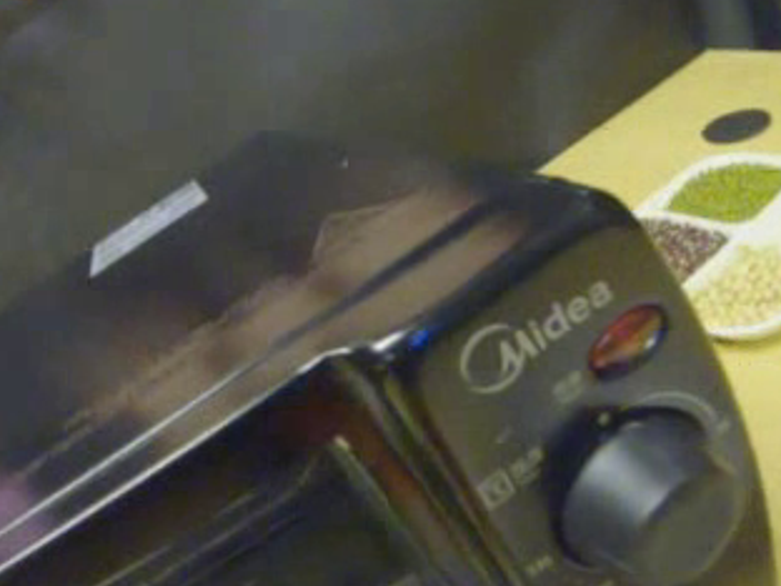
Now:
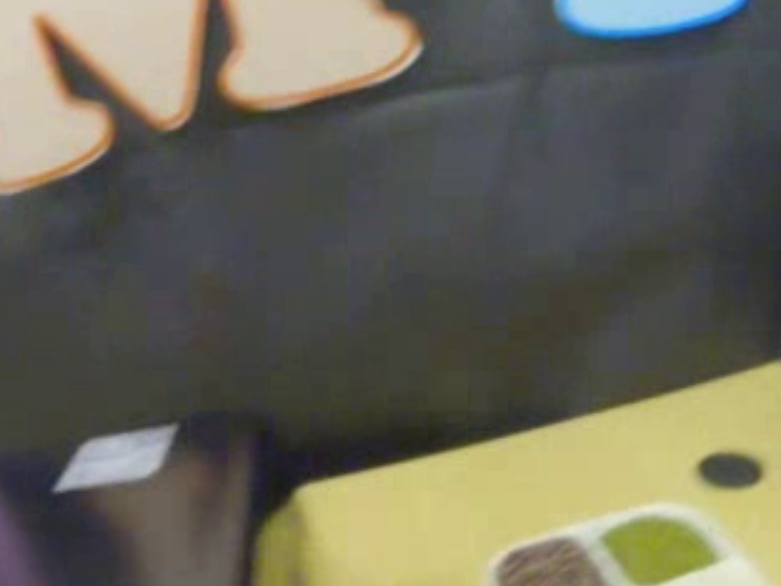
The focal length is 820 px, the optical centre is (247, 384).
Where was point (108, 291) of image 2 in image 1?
[36, 187]
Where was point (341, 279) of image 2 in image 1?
[273, 91]
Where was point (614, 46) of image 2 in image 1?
out of view
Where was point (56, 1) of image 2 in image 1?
out of view
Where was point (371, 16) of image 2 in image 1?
out of view
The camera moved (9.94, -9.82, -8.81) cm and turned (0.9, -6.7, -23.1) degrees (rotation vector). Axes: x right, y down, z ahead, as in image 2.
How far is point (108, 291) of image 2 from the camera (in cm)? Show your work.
Match in image 1: (36, 187)
Lens distortion: too large to triangulate
Estimated depth: about 65.5 cm
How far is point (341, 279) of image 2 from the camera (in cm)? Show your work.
Match in image 1: (273, 91)
Lens distortion: too large to triangulate
Estimated depth: about 63.9 cm
